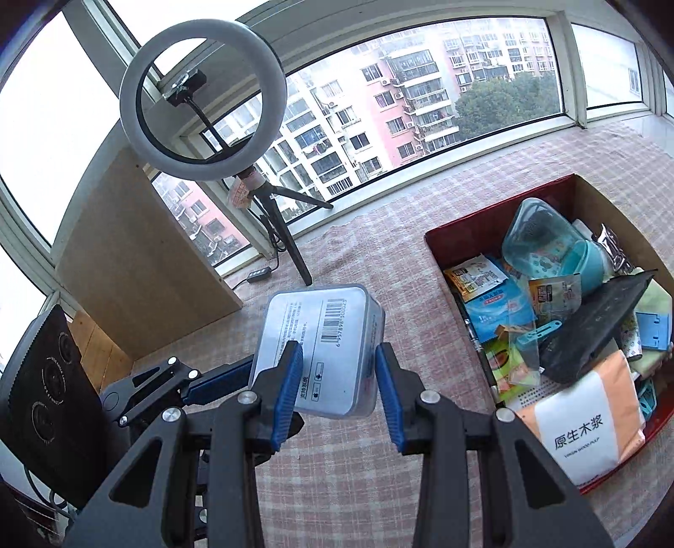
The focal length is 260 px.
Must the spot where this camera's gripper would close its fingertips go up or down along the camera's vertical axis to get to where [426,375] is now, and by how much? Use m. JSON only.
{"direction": "down", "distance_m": 0.071}

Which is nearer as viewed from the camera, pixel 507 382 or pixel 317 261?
pixel 507 382

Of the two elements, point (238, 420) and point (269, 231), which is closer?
point (238, 420)

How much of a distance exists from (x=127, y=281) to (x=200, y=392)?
528mm

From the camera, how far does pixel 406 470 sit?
212 millimetres

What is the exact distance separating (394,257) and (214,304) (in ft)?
1.221

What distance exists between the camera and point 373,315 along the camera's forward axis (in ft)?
0.407

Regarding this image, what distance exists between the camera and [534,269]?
0.205 metres

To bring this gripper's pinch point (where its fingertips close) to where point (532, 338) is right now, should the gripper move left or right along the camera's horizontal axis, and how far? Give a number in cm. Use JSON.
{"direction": "right", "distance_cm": 17.5}

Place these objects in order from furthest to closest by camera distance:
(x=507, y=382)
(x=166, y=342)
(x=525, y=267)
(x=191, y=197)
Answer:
(x=166, y=342) → (x=191, y=197) → (x=525, y=267) → (x=507, y=382)

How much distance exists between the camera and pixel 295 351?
11.2 cm

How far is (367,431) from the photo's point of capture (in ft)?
0.852

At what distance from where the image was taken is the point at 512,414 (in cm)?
6.2

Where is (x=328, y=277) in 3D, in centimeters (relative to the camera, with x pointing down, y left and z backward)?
(-0.7, 1.6, -44.4)

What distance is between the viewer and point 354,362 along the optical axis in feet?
0.368

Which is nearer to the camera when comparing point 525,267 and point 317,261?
point 525,267

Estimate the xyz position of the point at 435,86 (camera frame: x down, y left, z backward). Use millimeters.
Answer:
(-387, -194, -379)

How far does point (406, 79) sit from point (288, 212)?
1.267ft

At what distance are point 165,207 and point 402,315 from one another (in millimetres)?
441

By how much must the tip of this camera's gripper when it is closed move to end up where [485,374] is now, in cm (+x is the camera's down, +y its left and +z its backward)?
(4.6, -13.0, -6.2)

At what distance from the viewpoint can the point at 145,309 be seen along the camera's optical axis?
20.00 inches

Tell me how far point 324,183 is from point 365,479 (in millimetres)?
529

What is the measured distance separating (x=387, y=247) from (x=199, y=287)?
373mm

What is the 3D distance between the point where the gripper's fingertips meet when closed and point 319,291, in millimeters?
34

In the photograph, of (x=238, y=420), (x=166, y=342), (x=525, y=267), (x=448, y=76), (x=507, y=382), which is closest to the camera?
(x=238, y=420)

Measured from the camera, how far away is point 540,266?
20.0cm

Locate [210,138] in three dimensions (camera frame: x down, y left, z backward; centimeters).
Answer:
(-27.7, 24.8, -40.4)
